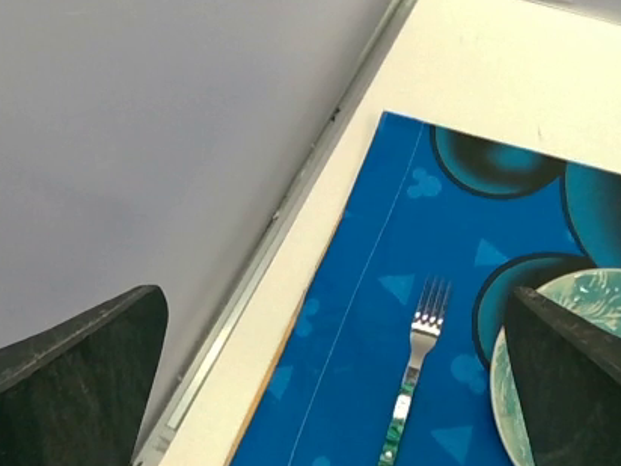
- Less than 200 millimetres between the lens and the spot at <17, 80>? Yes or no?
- no
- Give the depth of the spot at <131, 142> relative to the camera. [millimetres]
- about 398 millimetres
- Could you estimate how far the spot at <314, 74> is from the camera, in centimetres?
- about 62.3 centimetres
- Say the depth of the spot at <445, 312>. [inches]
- about 20.3 inches
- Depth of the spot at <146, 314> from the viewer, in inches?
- about 5.5 inches
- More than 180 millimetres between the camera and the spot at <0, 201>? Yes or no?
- yes
